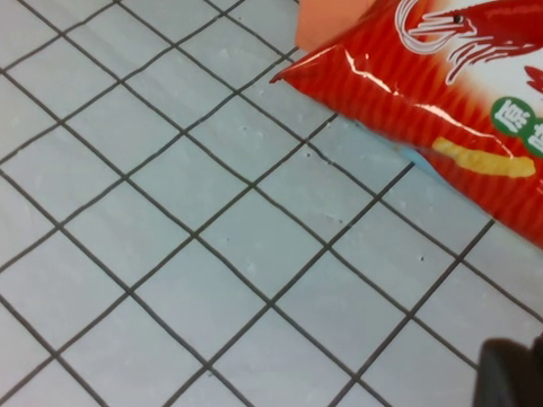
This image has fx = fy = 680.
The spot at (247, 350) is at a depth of 29.1 centimeters.
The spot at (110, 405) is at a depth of 27.2 centimeters.
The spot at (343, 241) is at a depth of 32.4 centimeters.
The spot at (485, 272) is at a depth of 32.4 centimeters.
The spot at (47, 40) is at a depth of 37.0 centimeters.
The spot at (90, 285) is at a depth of 29.8 centimeters.
